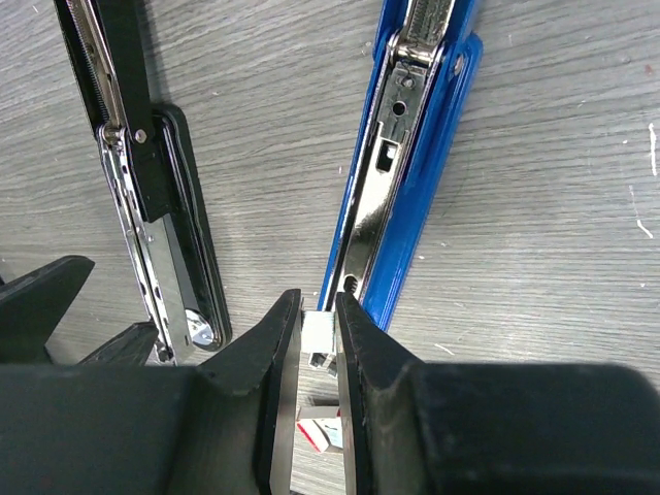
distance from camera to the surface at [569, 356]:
6.6 inches
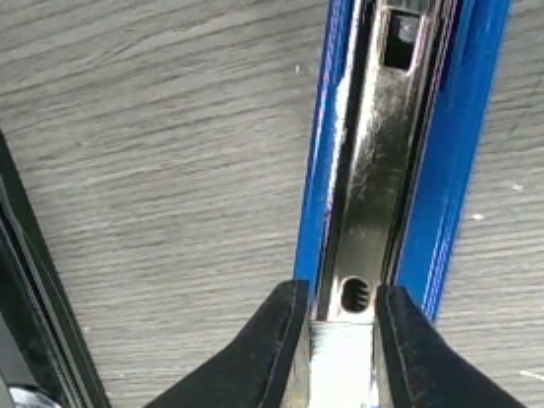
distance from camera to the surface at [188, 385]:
3.8 inches
